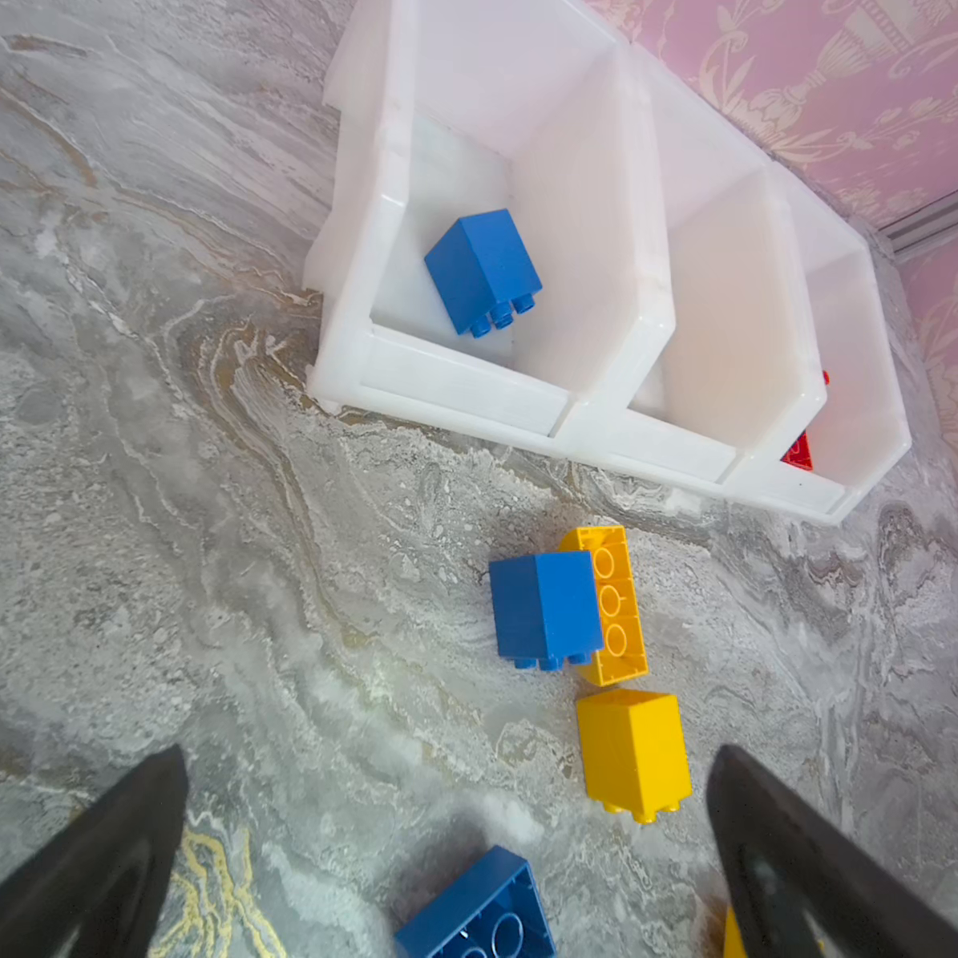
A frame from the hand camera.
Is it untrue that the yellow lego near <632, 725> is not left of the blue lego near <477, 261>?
no
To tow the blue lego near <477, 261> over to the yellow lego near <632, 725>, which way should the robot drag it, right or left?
right
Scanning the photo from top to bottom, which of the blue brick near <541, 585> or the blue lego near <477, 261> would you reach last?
the blue brick
